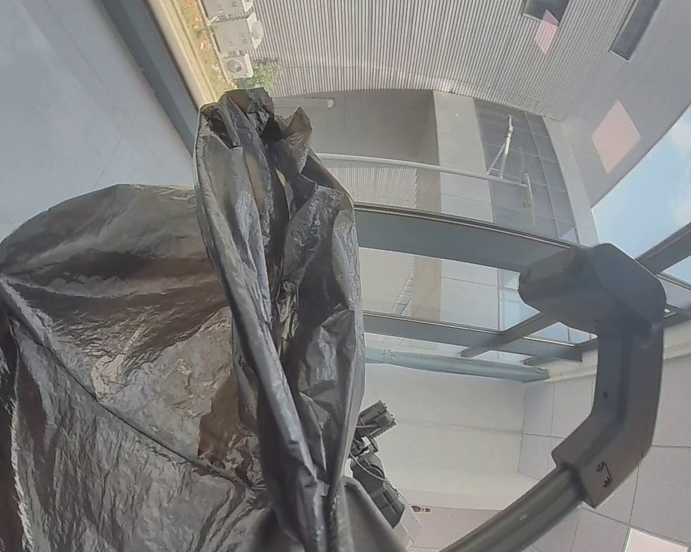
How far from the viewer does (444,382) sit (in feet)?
11.34

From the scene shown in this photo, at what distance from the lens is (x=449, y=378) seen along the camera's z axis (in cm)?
347.8

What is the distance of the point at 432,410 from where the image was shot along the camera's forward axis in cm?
333.2

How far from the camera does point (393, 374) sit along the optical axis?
3517 mm

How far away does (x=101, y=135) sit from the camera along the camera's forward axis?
53.8cm

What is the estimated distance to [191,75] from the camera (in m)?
0.72

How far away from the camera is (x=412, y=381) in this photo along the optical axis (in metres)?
3.48

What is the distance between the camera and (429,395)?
3.40 metres
